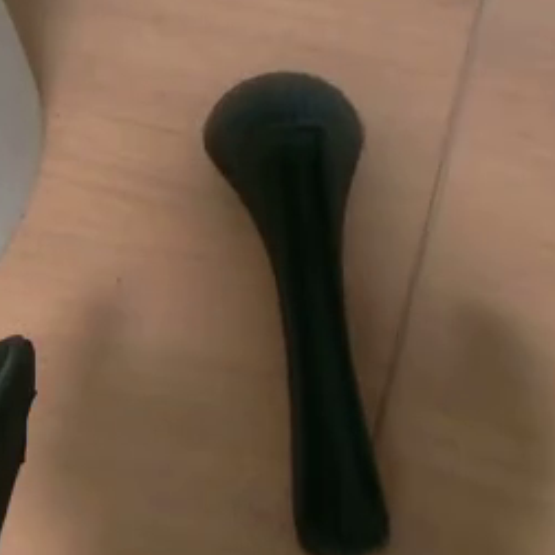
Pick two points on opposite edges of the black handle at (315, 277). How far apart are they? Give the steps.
Physical size ≈ 13.6 cm
Edges: (268, 76), (380, 547)
Apparent size = √((380 - 268)² + (547 - 76)²) = 484 px
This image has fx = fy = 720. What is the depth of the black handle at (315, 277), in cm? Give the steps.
Distance = focal length × physical size / apparent size = 720 × 13.6 / 484 = 20.2 cm
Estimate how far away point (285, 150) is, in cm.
19.6
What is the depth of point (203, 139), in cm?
22.2
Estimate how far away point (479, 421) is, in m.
0.193
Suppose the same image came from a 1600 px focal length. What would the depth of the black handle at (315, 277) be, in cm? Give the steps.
Distance = focal length × physical size / apparent size = 1600 × 13.6 / 484 = 45.0 cm
